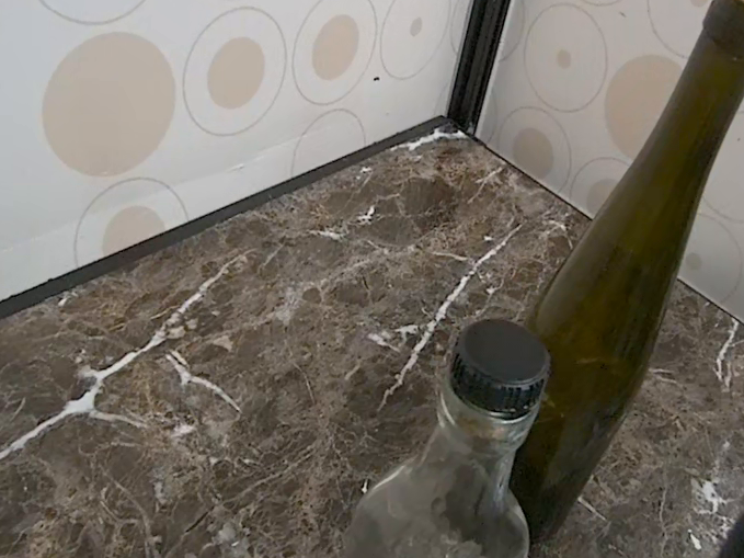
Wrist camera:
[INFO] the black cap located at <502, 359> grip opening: 0.027 metres
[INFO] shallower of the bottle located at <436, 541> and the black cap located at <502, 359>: The black cap
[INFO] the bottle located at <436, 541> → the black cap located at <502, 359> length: 0.074 metres
